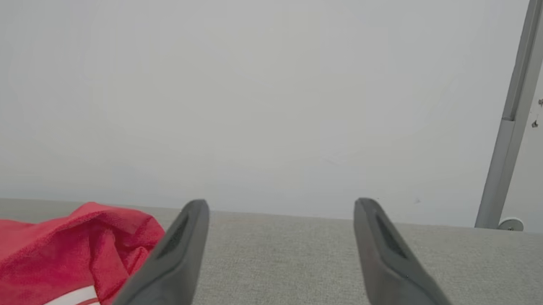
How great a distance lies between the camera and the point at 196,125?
589 millimetres

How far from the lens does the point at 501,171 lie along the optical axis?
577 mm

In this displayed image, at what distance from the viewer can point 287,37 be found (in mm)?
522

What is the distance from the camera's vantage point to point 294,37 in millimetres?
520

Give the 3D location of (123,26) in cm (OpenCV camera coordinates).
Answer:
(-22.7, -19.5, 54.3)

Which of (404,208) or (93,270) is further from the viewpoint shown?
(404,208)

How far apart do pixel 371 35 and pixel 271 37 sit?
0.477 ft

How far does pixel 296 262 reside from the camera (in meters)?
0.359

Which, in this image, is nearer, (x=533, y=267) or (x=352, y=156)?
(x=533, y=267)

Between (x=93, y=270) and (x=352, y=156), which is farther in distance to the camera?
(x=352, y=156)

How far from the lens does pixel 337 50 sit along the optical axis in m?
0.520

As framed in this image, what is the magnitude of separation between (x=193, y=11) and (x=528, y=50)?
0.492 metres

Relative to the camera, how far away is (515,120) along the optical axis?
54.4cm

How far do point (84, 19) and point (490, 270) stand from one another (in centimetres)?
63.4

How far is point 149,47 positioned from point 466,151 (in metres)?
0.524

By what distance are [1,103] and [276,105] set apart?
487 mm

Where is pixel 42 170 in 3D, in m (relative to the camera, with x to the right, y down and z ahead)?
(-0.430, 0.034, 0.665)

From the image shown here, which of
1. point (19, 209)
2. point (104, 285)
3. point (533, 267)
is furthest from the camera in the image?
point (19, 209)

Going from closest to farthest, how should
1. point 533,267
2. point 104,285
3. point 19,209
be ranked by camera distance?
1. point 104,285
2. point 533,267
3. point 19,209

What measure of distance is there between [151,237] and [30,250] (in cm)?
10.3

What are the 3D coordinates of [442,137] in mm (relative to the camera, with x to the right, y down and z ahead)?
(267, -24, 552)

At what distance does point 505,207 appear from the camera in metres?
0.608

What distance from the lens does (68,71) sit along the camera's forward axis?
0.579 metres
